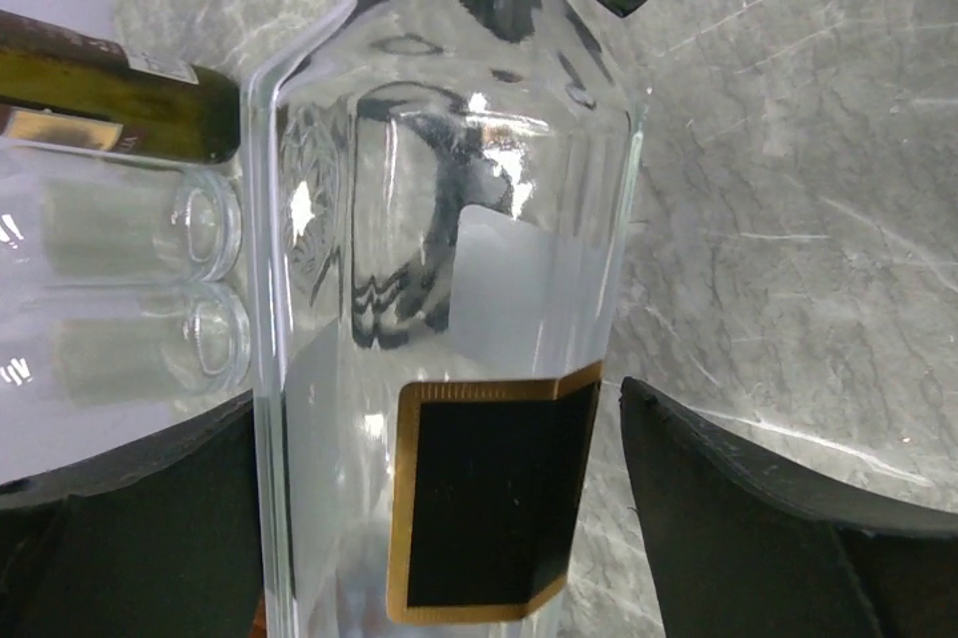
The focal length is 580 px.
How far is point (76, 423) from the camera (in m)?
0.517
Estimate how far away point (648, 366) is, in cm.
26.1
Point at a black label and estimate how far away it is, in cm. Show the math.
Position in the image: (488, 499)
Edge pixels: (394, 486), (580, 498)
Size in the image = √((580 - 394)² + (498 - 486)²) = 186 px
True size ≈ 3.4 cm
Distance from the camera = focal length × true size / size in the image = 580 × 3.4 / 186 = 10.6 cm
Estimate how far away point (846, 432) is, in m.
0.214
